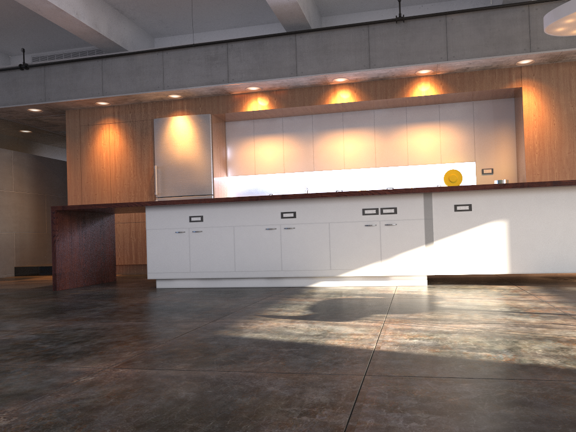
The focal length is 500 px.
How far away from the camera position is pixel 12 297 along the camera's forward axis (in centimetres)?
506

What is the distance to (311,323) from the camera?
3035 millimetres

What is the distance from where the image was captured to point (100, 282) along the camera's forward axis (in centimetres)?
642

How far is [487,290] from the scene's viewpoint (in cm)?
439

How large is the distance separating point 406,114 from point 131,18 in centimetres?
448

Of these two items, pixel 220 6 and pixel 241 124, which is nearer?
pixel 220 6

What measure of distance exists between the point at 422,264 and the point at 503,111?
3566 mm

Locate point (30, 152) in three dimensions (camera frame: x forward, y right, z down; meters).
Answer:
(9.15, -5.12, -1.36)

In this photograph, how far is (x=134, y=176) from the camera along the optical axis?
26.0 ft

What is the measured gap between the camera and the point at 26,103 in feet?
25.5

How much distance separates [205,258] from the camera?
17.7ft

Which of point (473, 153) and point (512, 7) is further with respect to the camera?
point (473, 153)

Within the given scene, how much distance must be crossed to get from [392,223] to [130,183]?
4.77m

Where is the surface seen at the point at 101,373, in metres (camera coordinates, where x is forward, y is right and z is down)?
(2.05, -0.85, 0.60)

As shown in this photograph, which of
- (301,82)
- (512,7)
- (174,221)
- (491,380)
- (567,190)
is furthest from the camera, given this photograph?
(301,82)

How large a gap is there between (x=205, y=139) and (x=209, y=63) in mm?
1132

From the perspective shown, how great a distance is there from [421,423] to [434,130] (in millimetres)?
6579

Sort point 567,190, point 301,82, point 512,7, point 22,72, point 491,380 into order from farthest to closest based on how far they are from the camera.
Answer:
1. point 22,72
2. point 301,82
3. point 512,7
4. point 567,190
5. point 491,380

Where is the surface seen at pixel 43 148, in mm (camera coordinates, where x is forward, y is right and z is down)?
(9452, -5053, -1482)

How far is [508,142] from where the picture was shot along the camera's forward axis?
7253 millimetres

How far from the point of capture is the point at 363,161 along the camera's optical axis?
7.70 m

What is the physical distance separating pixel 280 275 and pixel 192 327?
222 cm

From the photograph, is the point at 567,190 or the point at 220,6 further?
the point at 220,6
